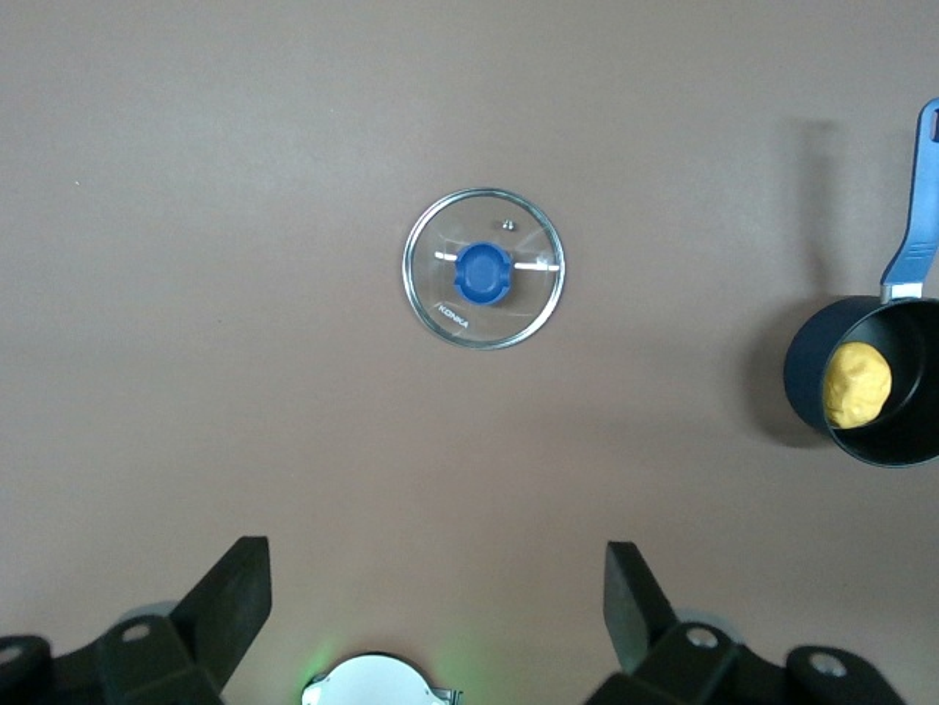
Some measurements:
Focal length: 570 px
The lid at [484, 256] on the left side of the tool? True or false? False
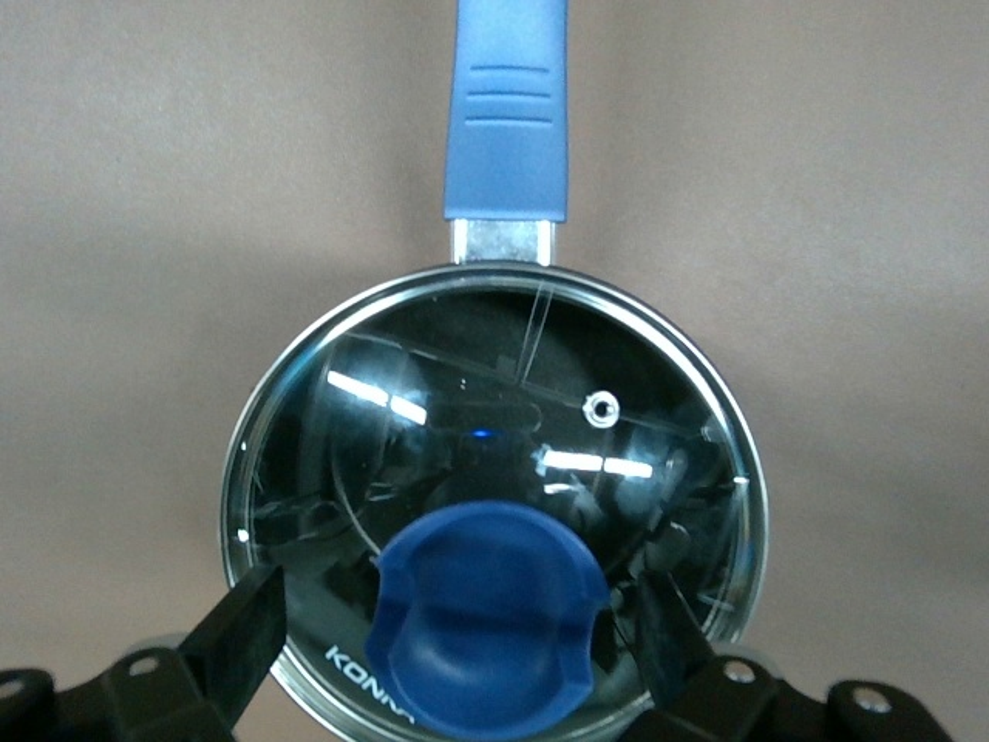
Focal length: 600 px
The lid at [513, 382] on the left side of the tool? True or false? False
